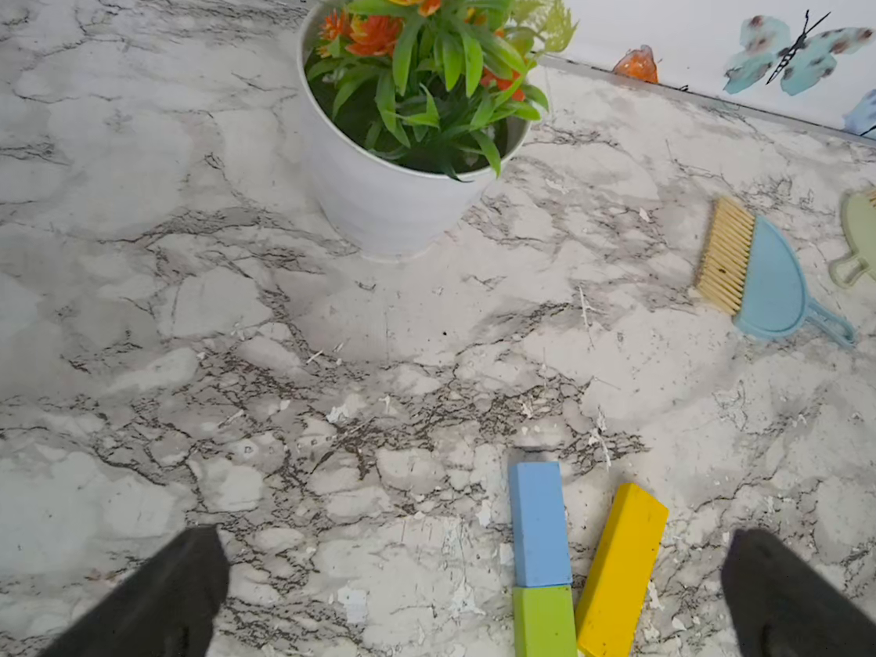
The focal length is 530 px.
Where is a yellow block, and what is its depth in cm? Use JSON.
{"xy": [607, 615], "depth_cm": 29.0}
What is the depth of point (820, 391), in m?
0.433
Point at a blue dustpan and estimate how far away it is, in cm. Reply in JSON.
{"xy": [779, 305], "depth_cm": 45.4}
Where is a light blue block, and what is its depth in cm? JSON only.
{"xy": [538, 518], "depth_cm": 30.1}
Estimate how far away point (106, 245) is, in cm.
30.1
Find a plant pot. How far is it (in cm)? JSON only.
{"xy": [387, 207], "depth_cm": 28.2}
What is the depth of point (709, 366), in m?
0.406
